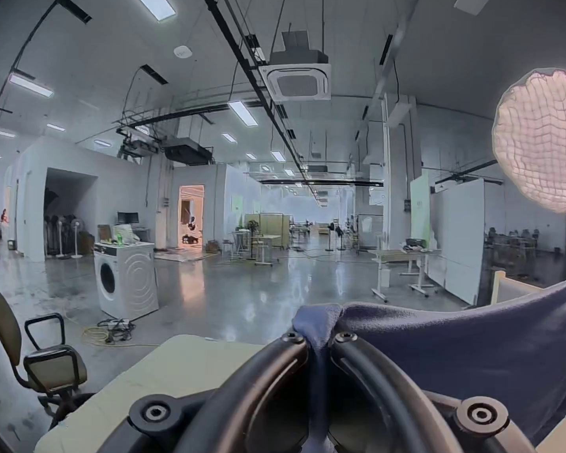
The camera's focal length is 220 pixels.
Under 3m from the camera, the surface at (183, 243)? Return a boolean.
=> false
Please determine how far apart the surface at (183, 243) and the surface at (202, 278) are. Use a full sentence.
=> Between the surface at (183, 243) and the surface at (202, 278), the distance is 3.33m.
Distance from the surface at (315, 81) to the surface at (393, 198)? Use a full sentence.
=> From the surface at (393, 198) to the surface at (315, 81) it is 4.02m.
How far is the surface at (398, 137) from where the picture was taken? Use a full sentence.
=> The distance between the lens and the surface at (398, 137) is 5.57m.
Would you say the surface at (393, 198) lies more than 10m from where the camera is? Return a boolean.
=> false
I need the actual distance from the surface at (140, 167) to the surface at (398, 137), not the on-screen one. Use a full sentence.
=> The distance of the surface at (140, 167) from the surface at (398, 137) is about 8.23m.
